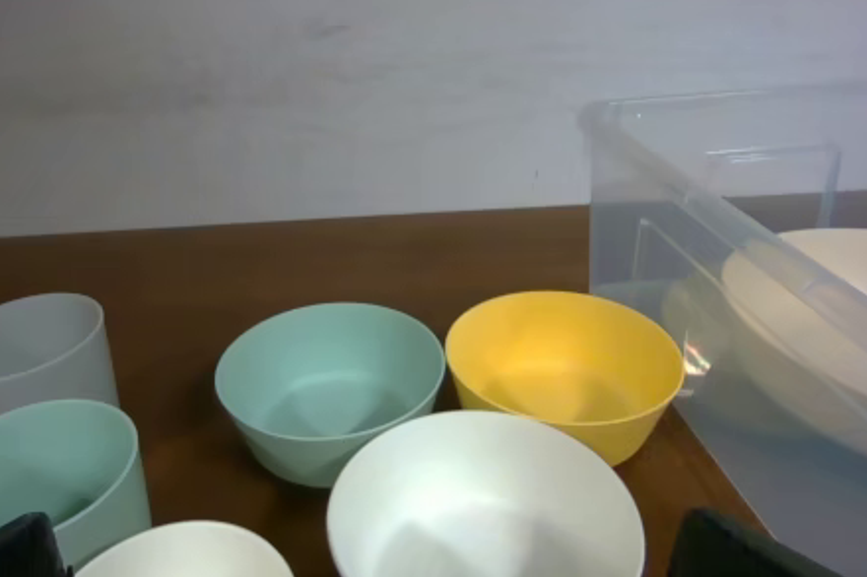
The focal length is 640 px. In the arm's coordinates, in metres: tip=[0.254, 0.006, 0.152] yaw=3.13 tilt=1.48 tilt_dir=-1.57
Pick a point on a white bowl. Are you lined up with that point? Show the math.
White bowl: pixel (487, 532)
Where the gripper would land if lowered vertically: below the picture
Offset right in the picture ~ 0.042 m
Offset up in the picture ~ 0.128 m
Picture right, in the arm's axes = (cos(yaw), sin(yaw)) = (cos(3.13), sin(3.13)) = (-1.000, 0.012)
Picture up, in the arm's axes = (-sin(yaw), cos(yaw)) = (-0.012, -1.000)
Move = offset right * picture right + offset up * picture up = 0.042 * (-1.000, 0.012) + 0.128 * (-0.012, -1.000) = (-0.044, -0.127) m
Goal = tip + move = (0.254, 0.006) + (-0.044, -0.127) = (0.210, -0.121) m
Distance to move = sqrt((-0.044)**2 + (-0.127)**2) = 0.134 m
Lined up (within 0.02 m)? 0.134 >= 0.02, so no
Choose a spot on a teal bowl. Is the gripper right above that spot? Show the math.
Teal bowl: pixel (330, 373)
Where the gripper would land if lowered vertically: below the picture
Offset right in the picture ~ -0.037 m
Offset up in the picture ~ 0.255 m
Picture right, in the arm's axes = (cos(yaw), sin(yaw)) = (cos(3.13), sin(3.13)) = (-1.000, 0.012)
Picture up, in the arm's axes = (-sin(yaw), cos(yaw)) = (-0.012, -1.000)
Move = offset right * picture right + offset up * picture up = -0.037 * (-1.000, 0.012) + 0.255 * (-0.012, -1.000) = (0.034, -0.255) m
Goal = tip + move = (0.254, 0.006) + (0.034, -0.255) = (0.288, -0.249) m
Distance to move = sqrt(0.034**2 + (-0.255)**2) = 0.257 m
Lined up (within 0.02 m)? 0.257 >= 0.02, so no
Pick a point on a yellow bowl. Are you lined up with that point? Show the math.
Yellow bowl: pixel (562, 359)
Where the gripper would land if lowered vertically: below the picture
Offset right in the picture ~ 0.105 m
Offset up in the picture ~ 0.257 m
Picture right, in the arm's axes = (cos(yaw), sin(yaw)) = (cos(3.13), sin(3.13)) = (-1.000, 0.012)
Picture up, in the arm's axes = (-sin(yaw), cos(yaw)) = (-0.012, -1.000)
Move = offset right * picture right + offset up * picture up = 0.105 * (-1.000, 0.012) + 0.257 * (-0.012, -1.000) = (-0.108, -0.256) m
Goal = tip + move = (0.254, 0.006) + (-0.108, -0.256) = (0.146, -0.250) m
Distance to move = sqrt((-0.108)**2 + (-0.256)**2) = 0.278 m
Lined up (within 0.02 m)? 0.278 >= 0.02, so no
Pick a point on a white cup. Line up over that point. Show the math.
White cup: pixel (42, 327)
Where the gripper would land if lowered vertically: below the picture
Offset right in the picture ~ -0.184 m
Offset up in the picture ~ 0.223 m
Picture right, in the arm's axes = (cos(yaw), sin(yaw)) = (cos(3.13), sin(3.13)) = (-1.000, 0.012)
Picture up, in the arm's axes = (-sin(yaw), cos(yaw)) = (-0.012, -1.000)
Move = offset right * picture right + offset up * picture up = -0.184 * (-1.000, 0.012) + 0.223 * (-0.012, -1.000) = (0.181, -0.225) m
Goal = tip + move = (0.254, 0.006) + (0.181, -0.225) = (0.435, -0.219) m
Distance to move = sqrt(0.181**2 + (-0.225)**2) = 0.289 m
Lined up already (within 0.02 m)? 0.289 >= 0.02, so no
